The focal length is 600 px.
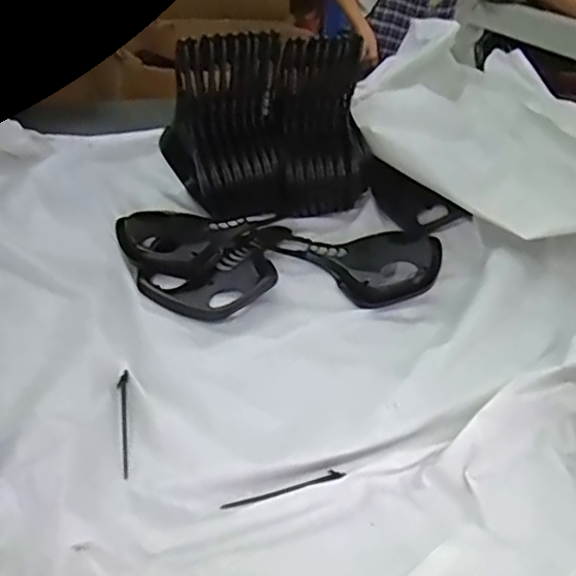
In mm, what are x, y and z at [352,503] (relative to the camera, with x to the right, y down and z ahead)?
(56, 185, 514)

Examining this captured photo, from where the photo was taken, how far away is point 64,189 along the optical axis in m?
0.926

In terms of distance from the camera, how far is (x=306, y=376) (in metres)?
0.604

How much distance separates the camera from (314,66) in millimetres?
823

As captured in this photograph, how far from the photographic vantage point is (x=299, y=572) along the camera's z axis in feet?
1.550

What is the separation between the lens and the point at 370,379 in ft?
1.990

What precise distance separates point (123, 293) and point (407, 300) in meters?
0.345

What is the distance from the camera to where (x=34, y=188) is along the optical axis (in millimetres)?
922

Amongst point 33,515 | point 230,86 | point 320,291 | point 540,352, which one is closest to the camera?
point 33,515

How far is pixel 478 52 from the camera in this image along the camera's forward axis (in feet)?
3.400

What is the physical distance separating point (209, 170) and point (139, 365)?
31.5 centimetres

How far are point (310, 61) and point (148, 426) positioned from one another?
21.25 inches

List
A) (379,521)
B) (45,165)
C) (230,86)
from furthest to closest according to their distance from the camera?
1. (45,165)
2. (230,86)
3. (379,521)

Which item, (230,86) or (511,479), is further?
(230,86)

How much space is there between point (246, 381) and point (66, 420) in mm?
172

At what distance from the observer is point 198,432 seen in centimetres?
54.8

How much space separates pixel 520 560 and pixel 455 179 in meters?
0.509

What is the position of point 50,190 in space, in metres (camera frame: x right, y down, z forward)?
(-0.367, -0.150, 0.920)

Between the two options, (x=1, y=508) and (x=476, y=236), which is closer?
(x=1, y=508)

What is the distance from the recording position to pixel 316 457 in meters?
0.537

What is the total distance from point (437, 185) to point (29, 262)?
55.4cm

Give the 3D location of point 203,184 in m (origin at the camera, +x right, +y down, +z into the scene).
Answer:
(-0.114, -0.140, 0.806)

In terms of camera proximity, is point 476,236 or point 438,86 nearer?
point 476,236
